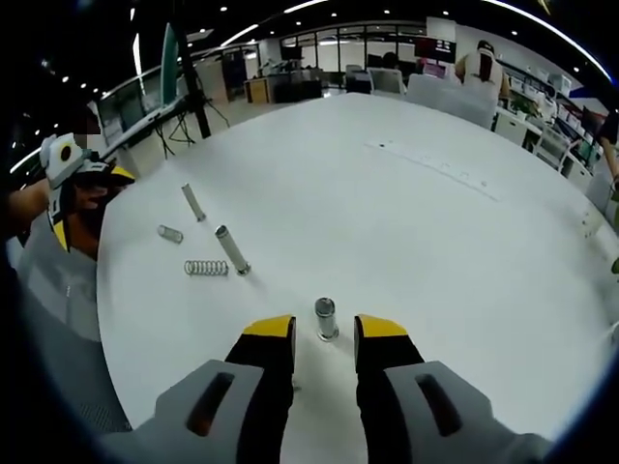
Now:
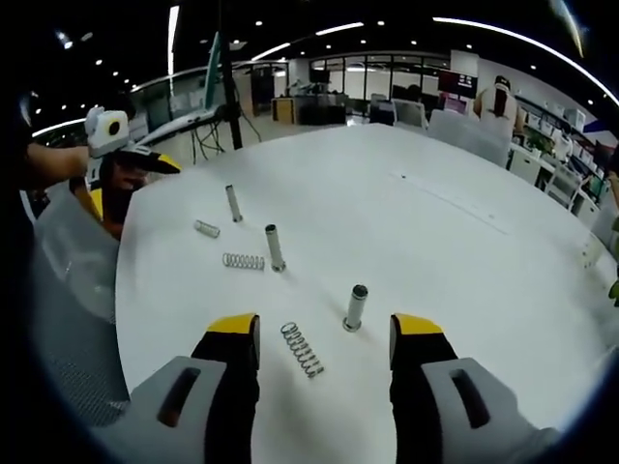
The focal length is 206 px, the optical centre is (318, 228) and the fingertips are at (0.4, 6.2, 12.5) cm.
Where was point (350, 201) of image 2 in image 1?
[323, 180]
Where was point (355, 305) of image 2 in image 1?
[323, 321]
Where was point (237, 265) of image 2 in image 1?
[200, 272]
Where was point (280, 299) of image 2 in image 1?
[246, 306]
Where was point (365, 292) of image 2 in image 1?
[331, 306]
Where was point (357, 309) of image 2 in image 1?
[328, 323]
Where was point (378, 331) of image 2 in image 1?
[349, 334]
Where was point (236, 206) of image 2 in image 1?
[197, 205]
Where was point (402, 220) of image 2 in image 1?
[383, 197]
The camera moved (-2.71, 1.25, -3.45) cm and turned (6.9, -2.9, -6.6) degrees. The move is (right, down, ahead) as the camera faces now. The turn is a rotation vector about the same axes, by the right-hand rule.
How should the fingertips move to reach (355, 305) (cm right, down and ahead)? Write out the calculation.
Same point in image 1: (323, 321)
Lens distortion: small
With the camera's turn undone = (323, 321) rotated by (-6.9, 2.9, 6.6) degrees = (321, 353)
Shift in y = 353 - 305 = 48 px
Pixels from centre = 353 - 228 = 125 px
Depth = (focal length × move down - pixels from centre × move ahead) / shift = (206 × 1.25 - 125 × (-3.45)) / 48 = (257.5 - (-431.25)) / 48 = 688.75 / 48 = 14.3 cm
Right of the camera ≈ 2.8 cm
Down from the camera ≈ 5.8 cm
Offset = (right, down, depth) - fingertips = (2.8, 5.8, 14.3) - (0.4, 6.2, 12.5) = (2.4, -0.4, 1.8) cm
Between the fingers? no
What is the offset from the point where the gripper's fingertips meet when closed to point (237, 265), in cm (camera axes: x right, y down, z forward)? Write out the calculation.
Same point in image 1: (200, 272)
Lens distortion: too large to triangulate
Depth by eye ≈ 22.9 cm
Right of the camera ≈ -9.6 cm
Down from the camera ≈ 4.4 cm
Offset = (right, down, depth) - fingertips = (-9.6, 4.4, 22.9) - (0.4, 6.2, 12.5) = (-10.0, -1.8, 10.4) cm
Between the fingers? no
